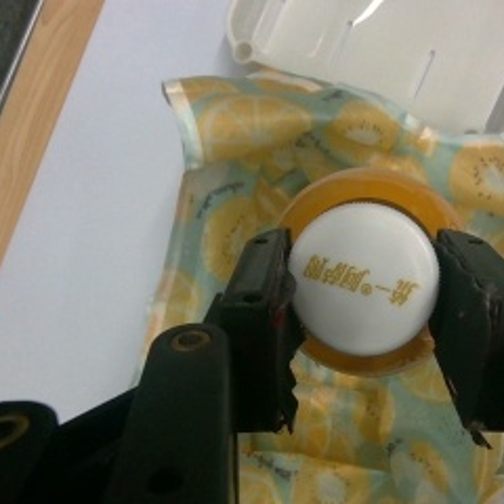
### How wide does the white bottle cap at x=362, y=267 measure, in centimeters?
2.9 centimeters

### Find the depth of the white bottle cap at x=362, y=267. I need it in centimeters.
9.3 centimeters

